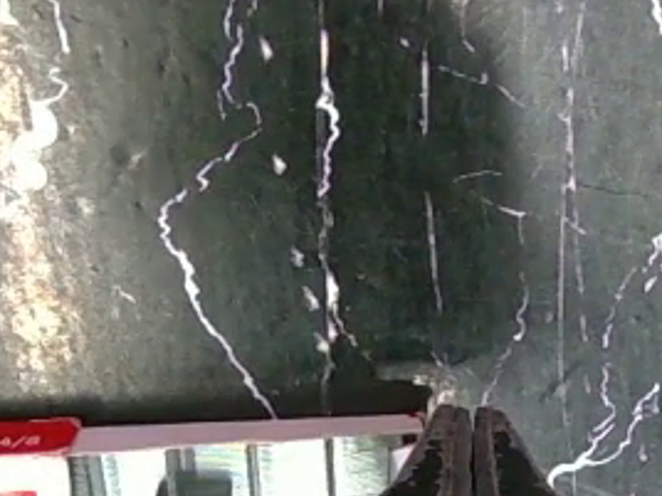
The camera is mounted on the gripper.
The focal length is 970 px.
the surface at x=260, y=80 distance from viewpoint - 14.9cm
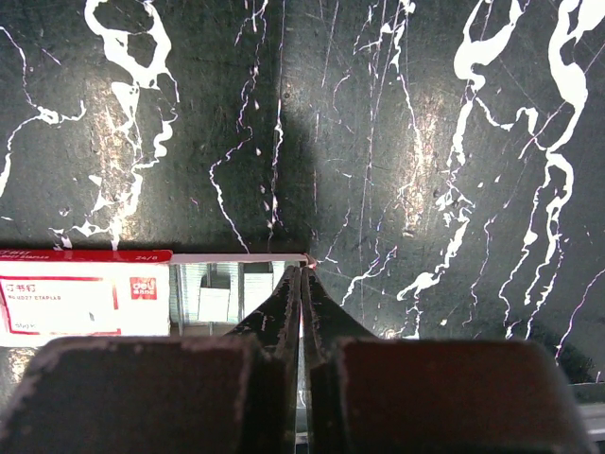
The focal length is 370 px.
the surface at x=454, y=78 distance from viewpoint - 14.5cm
